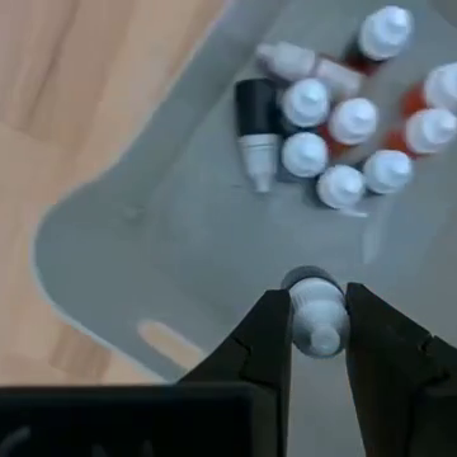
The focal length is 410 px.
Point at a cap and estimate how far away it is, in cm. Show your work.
Location: (304, 152)
Endpoints: (281, 154), (328, 154)
Span in pixels = 328 - 281 = 47 px
Physical span: about 2.1 cm
Depth = focal length * physical span / span in pixels = 410 * 2.1 / 47 = 18.3 cm
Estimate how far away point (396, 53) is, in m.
0.195
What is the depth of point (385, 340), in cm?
7.3
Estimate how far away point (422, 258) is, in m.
0.202
